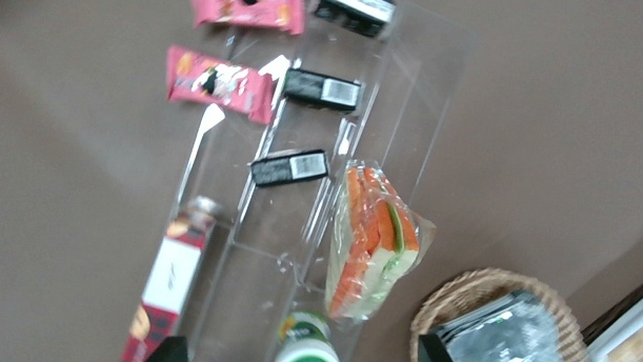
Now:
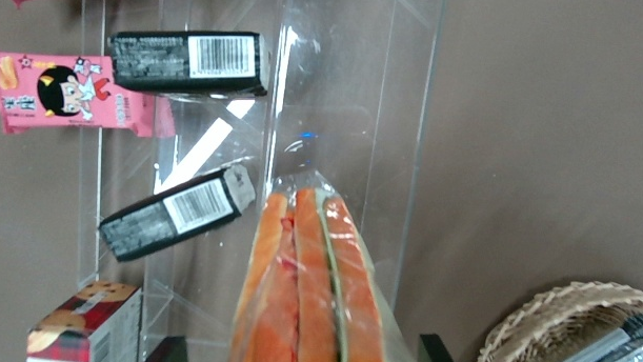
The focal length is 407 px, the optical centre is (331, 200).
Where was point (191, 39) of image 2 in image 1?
[328, 80]
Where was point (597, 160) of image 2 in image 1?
[514, 196]
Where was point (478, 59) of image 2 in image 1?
[456, 120]
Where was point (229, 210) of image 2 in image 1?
[324, 171]
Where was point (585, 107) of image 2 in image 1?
[512, 163]
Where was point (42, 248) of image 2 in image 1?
[144, 179]
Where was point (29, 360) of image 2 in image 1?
[165, 241]
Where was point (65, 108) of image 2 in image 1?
[214, 93]
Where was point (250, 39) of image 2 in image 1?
[356, 87]
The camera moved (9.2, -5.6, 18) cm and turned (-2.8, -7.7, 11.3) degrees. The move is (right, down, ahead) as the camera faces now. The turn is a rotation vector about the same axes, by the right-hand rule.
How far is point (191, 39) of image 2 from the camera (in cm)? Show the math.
Match in image 1: (328, 80)
Lens distortion: small
With the camera's turn undone = (328, 80) rotated by (2.8, 7.7, -11.3) degrees = (357, 55)
Parallax in x = 357 − 191 = 166 px
Pixels from centre = 357 − 331 = 26 px
Depth = (focal length × move right − pixels from centre × move ahead) ÷ parallax = (407 × 9.2 − 26 × 18) ÷ 166 = (3744.4 − 468) ÷ 166 = 3276.4 ÷ 166 = 19.7 cm
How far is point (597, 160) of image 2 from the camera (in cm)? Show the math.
Match in image 1: (514, 196)
Lens distortion: small
With the camera's turn undone = (514, 196) rotated by (2.8, 7.7, -11.3) degrees = (578, 131)
Parallax in y = 131 − 160 = -29 px
Pixels from centre = 131 − 200 = -69 px
Depth = (focal length × move down − pixels from centre × move ahead) ÷ parallax = (407 × (-5.6) − (-69) × 18) ÷ (-29) = (-2279.2 − (-1242)) ÷ (-29) = -1037.2 ÷ (-29) = 35.8 cm
